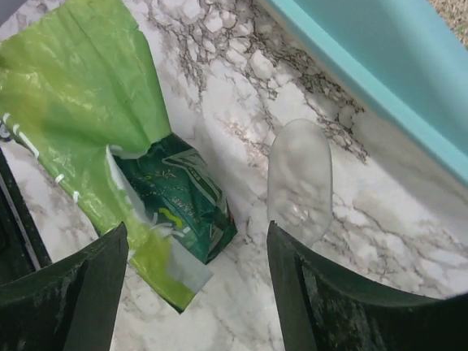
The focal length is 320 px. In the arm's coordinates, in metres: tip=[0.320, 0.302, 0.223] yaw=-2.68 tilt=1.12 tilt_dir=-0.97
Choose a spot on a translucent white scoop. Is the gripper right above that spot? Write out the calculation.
Translucent white scoop: at (301, 165)
Going straight down, the gripper lands at: (260, 251)
Offset right in the picture ~ 0.049 m
Offset up in the picture ~ 0.090 m
Picture right, in the arm's axes = (cos(yaw), sin(yaw)) = (cos(-2.68), sin(-2.68)) = (-0.895, -0.445)
Picture up, in the arm's axes = (-sin(yaw), cos(yaw)) = (0.445, -0.895)
Move = offset right * picture right + offset up * picture up = 0.049 * (-0.895, -0.445) + 0.090 * (0.445, -0.895) = (-0.004, -0.102) m
Goal = tip + move = (0.320, 0.302) + (-0.004, -0.102) = (0.316, 0.200) m
Distance to move = sqrt((-0.004)**2 + (-0.102)**2) = 0.102 m
Lined up (within 0.02 m)? 0.102 >= 0.02, so no
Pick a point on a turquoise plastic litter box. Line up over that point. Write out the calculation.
Turquoise plastic litter box: at (387, 45)
Going straight down, the gripper lands at: (260, 251)
Offset right in the picture ~ 0.113 m
Offset up in the picture ~ 0.130 m
Picture right, in the arm's axes = (cos(yaw), sin(yaw)) = (cos(-2.68), sin(-2.68)) = (-0.895, -0.445)
Picture up, in the arm's axes = (-sin(yaw), cos(yaw)) = (0.445, -0.895)
Move = offset right * picture right + offset up * picture up = 0.113 * (-0.895, -0.445) + 0.130 * (0.445, -0.895) = (-0.043, -0.167) m
Goal = tip + move = (0.320, 0.302) + (-0.043, -0.167) = (0.277, 0.135) m
Distance to move = sqrt((-0.043)**2 + (-0.167)**2) = 0.172 m
Lined up already (within 0.02 m)? 0.172 >= 0.02, so no
